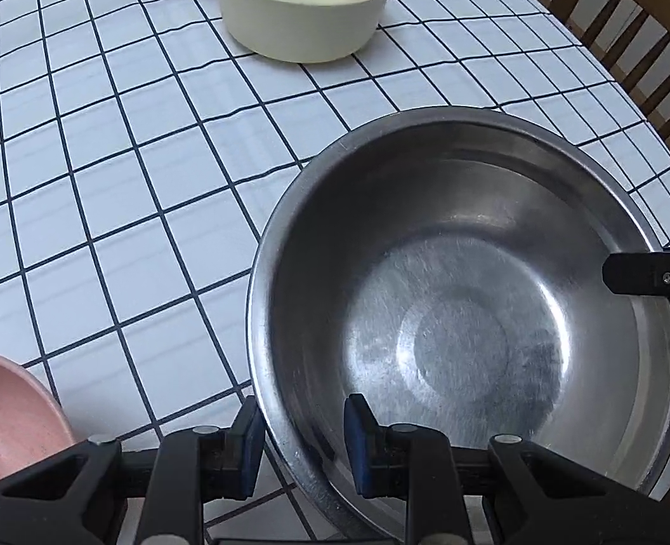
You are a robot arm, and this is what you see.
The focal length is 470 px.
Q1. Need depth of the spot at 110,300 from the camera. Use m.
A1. 0.200 m

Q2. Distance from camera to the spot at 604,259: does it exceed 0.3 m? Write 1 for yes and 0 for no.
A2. 0

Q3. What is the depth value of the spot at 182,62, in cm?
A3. 26.9 cm

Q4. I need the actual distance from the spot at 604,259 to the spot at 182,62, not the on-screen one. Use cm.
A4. 26.4 cm

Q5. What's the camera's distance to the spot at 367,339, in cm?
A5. 18.7 cm

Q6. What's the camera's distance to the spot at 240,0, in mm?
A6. 238 mm

